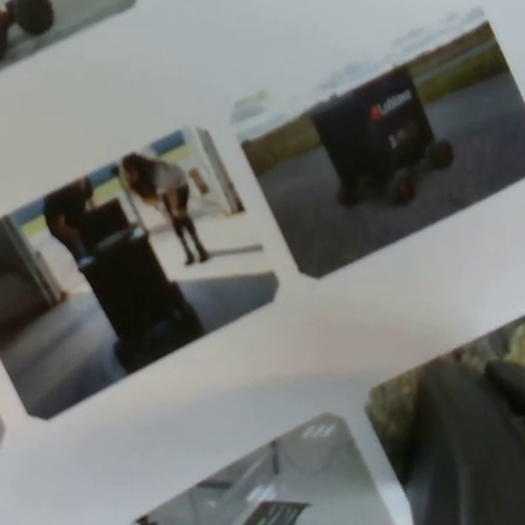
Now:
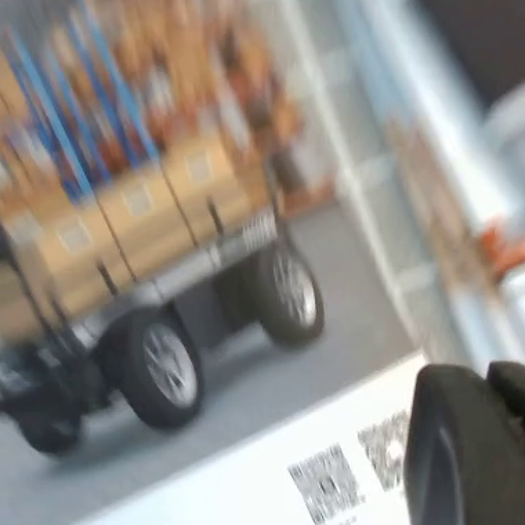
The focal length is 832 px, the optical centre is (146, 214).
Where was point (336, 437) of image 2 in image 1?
out of view
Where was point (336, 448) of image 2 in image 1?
out of view
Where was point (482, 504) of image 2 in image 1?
on the gripper
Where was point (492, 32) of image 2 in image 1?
out of view
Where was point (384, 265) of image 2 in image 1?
out of view
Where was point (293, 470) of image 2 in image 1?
out of view
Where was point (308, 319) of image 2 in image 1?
out of view
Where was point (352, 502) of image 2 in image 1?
out of view
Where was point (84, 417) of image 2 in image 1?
out of view
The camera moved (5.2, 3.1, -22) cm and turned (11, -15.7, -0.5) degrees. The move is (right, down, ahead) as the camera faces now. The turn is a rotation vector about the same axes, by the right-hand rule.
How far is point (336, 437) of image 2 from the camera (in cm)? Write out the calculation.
Match in image 1: out of view, so can't triangulate
Depth: about 30.3 cm
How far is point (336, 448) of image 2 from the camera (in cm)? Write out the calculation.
Match in image 1: out of view, so can't triangulate
Depth: about 30.2 cm
